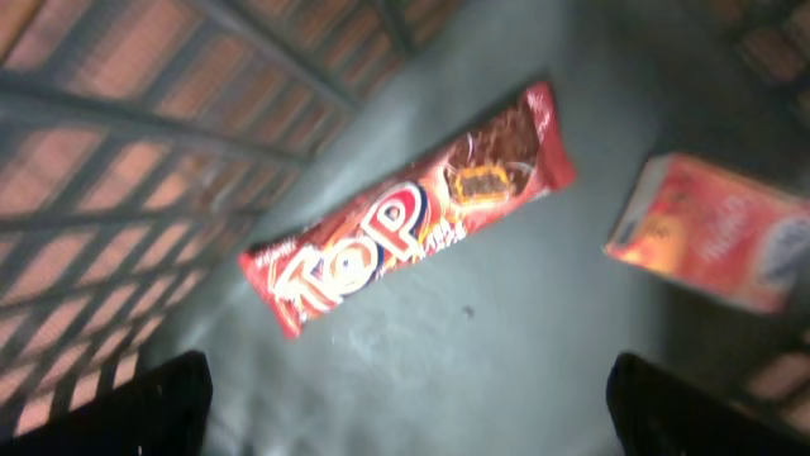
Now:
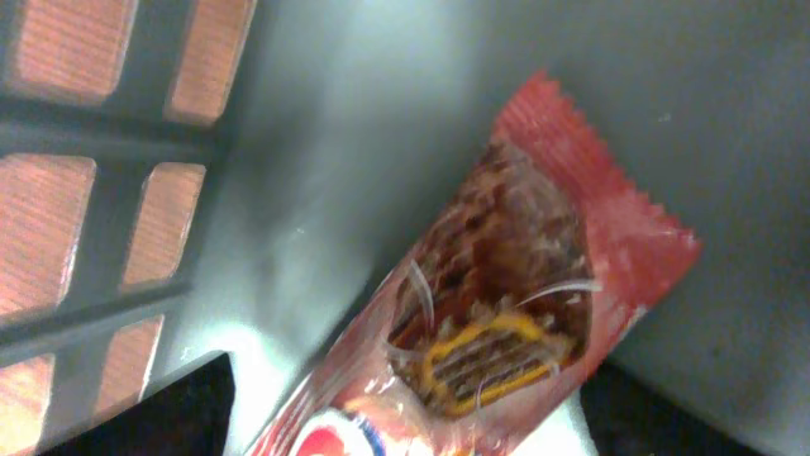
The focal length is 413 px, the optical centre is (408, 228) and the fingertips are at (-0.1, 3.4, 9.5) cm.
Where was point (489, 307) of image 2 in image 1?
[492, 161]
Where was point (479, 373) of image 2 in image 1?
[477, 188]
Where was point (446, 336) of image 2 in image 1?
[471, 167]
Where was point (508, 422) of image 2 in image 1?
[480, 214]
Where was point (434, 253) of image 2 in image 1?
[479, 133]
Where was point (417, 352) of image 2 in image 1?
[457, 170]
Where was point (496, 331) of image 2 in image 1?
[491, 173]
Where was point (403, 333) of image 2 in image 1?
[454, 160]
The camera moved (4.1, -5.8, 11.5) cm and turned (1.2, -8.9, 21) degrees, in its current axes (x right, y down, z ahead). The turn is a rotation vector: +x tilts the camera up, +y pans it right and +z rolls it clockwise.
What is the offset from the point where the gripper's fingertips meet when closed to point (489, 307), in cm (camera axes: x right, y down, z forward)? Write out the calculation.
In image 1: (492, 161)
Lens distortion: small
Corrected for the turn = (492, 161) rotated by (-1.2, 8.9, -21) degrees = (530, 129)
Parallax in y = 129 - 307 = -178 px
Pixels from centre = 129 - 228 = -99 px
Depth = (focal length × move down - pixels from centre × move ahead) / parallax = (413 × (-5.8) - (-99) × 11.5) / (-178) = (-2395.4 - (-1138.5)) / (-178) = -1256.9 / (-178) = 7.1 cm
Right of the camera = (x - centre x) × depth / focal length = (489 - 408) × 7.1 / 413 = 1.4 cm
Down from the camera = (y - centre y) × depth / focal length = (307 - 228) × 7.1 / 413 = 1.4 cm
From the fingertips = (right, down, depth) - fingertips = (1.4, 1.4, 7.1) - (-0.1, 3.4, 9.5) = (1.5, -2.0, -2.4) cm
Would closing now pinch that exact spot? no
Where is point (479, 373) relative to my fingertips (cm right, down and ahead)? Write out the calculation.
In image 1: (477, 188)
Lens distortion: small
Corrected for the turn = (477, 188) rotated by (-1.2, 8.9, -21) degrees = (525, 161)
Parallax in y = 161 - 373 = -212 px
Pixels from centre = 161 - 228 = -67 px
Depth = (focal length × move down - pixels from centre × move ahead) / parallax = (413 × (-5.8) - (-67) × 11.5) / (-212) = (-2395.4 - (-770.5)) / (-212) = -1624.9 / (-212) = 7.7 cm
Right of the camera = (x - centre x) × depth / focal length = (479 - 408) × 7.7 / 413 = 1.3 cm
Down from the camera = (y - centre y) × depth / focal length = (373 - 228) × 7.7 / 413 = 2.7 cm
From the fingertips = (right, down, depth) - fingertips = (1.3, 2.7, 7.7) - (-0.1, 3.4, 9.5) = (1.4, -0.7, -1.8) cm
Would closing now pinch that exact spot? maybe
